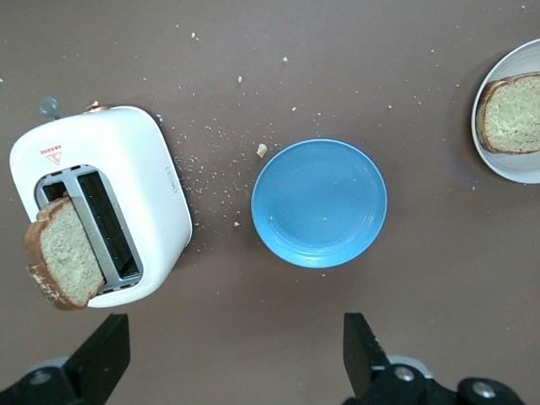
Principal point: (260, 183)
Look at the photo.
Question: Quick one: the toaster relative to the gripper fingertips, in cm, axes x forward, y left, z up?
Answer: (21.7, 15.4, 9.1)

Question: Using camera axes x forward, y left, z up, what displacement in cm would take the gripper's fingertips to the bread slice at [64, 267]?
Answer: (19.6, 18.5, -2.2)

